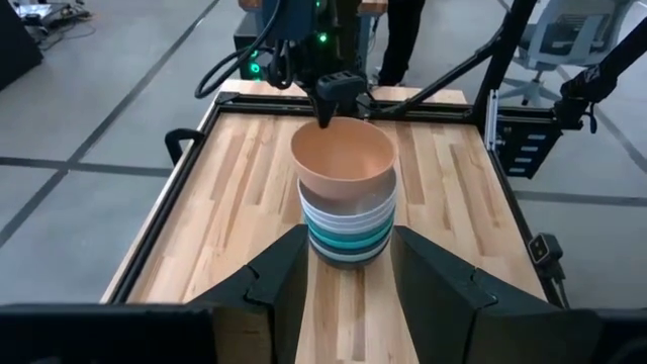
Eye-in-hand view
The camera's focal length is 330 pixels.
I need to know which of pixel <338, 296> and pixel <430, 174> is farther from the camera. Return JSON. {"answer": "pixel <430, 174>"}
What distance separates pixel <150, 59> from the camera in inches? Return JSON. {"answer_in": 118.4}
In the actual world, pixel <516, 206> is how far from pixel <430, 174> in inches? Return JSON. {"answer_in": 7.7}
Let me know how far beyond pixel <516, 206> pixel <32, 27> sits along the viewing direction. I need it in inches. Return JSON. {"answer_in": 98.8}
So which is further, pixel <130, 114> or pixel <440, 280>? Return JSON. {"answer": "pixel <130, 114>"}
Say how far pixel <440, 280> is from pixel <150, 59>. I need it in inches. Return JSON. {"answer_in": 140.5}
